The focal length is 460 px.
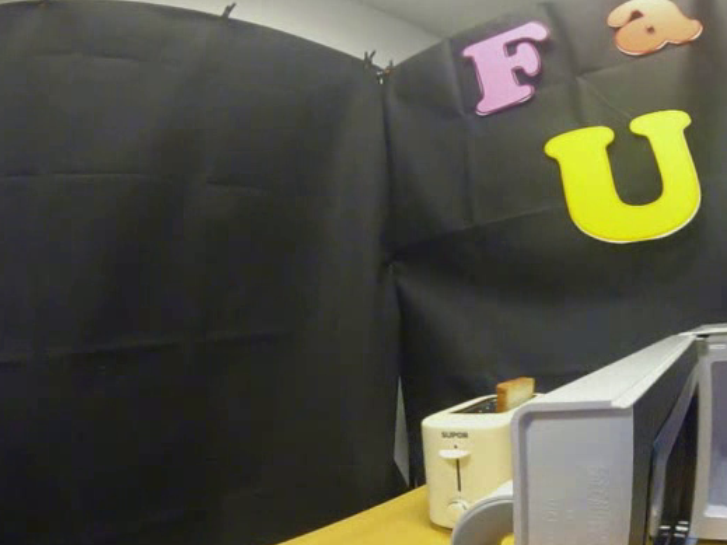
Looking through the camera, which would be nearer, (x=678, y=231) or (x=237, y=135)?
(x=678, y=231)

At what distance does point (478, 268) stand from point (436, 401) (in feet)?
1.243

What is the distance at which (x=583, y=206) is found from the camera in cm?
85.5

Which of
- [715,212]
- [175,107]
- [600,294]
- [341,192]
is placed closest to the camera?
[715,212]

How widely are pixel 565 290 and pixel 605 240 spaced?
0.146m

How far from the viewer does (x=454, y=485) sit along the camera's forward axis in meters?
0.476

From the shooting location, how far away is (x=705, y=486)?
0.296 meters

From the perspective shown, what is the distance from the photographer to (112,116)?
2.647 feet

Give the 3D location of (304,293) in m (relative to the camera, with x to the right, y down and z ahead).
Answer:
(-0.127, 0.049, 0.989)

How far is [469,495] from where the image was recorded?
1.523ft

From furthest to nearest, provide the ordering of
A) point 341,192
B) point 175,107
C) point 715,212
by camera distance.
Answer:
point 341,192 → point 175,107 → point 715,212

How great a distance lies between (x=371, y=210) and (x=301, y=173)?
211mm

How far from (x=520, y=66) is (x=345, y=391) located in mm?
1009

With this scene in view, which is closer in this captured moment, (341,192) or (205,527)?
(205,527)

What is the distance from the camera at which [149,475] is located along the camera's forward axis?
0.695 m

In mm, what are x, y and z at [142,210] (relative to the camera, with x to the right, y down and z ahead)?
(-426, -160, 817)

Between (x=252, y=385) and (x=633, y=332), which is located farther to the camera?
(x=252, y=385)

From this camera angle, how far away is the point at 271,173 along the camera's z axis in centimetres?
100.8

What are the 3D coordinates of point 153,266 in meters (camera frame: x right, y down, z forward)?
(-0.396, -0.033, 0.811)

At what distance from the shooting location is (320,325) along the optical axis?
3.252 feet

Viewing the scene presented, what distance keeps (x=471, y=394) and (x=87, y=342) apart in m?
0.817

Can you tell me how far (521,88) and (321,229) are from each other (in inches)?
24.41

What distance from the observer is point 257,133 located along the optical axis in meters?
1.011
